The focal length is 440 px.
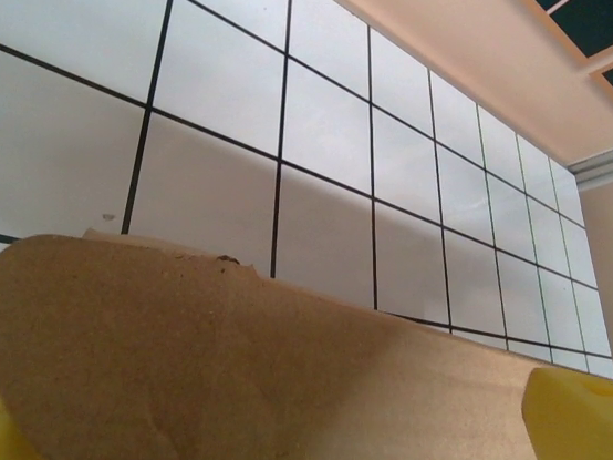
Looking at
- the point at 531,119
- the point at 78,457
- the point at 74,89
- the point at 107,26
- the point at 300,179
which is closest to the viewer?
the point at 78,457

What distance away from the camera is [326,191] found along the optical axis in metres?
0.351

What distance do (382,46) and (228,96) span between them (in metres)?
0.222

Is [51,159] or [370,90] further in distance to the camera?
[370,90]

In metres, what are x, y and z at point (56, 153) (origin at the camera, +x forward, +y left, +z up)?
(0.230, 0.132, 0.040)

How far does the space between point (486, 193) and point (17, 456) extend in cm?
52.6

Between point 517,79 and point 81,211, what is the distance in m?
0.560

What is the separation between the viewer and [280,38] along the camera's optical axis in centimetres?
36.4

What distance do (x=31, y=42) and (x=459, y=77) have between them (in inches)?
18.89

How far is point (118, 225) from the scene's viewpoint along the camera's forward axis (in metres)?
0.241

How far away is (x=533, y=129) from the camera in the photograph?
664 mm

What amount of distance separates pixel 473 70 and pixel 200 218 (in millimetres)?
446

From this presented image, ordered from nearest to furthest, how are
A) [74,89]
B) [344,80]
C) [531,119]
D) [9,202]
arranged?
[9,202], [74,89], [344,80], [531,119]

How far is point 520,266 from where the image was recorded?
526 millimetres

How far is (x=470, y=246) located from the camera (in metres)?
0.465

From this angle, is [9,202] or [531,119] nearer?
[9,202]

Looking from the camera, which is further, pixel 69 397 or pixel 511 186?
pixel 511 186

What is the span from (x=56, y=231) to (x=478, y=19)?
0.480m

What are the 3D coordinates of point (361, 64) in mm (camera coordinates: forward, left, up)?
(427, -54, 161)

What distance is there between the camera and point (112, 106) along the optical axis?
0.256 m

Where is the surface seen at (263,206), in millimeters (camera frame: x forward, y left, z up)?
(307, 30, 16)

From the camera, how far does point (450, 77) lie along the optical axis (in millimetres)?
542

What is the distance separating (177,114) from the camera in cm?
28.3
